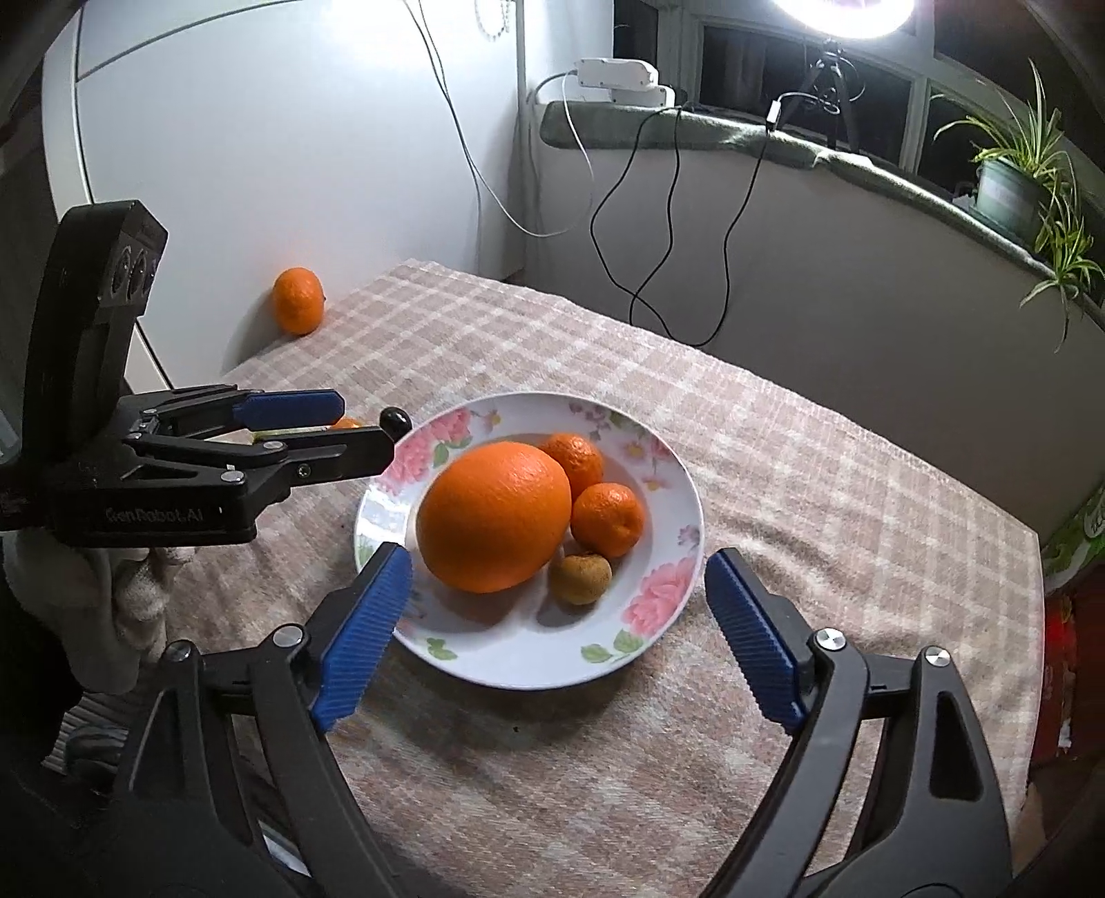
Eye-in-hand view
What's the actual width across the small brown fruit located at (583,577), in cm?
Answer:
About 2.9 centimeters, judging by the image.
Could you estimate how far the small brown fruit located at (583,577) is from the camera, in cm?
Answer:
Roughly 18.7 centimeters.
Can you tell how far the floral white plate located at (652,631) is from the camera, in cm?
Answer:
I'd say 16.3 centimeters.
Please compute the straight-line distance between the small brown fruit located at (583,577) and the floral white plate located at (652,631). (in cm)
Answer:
4.1 centimeters
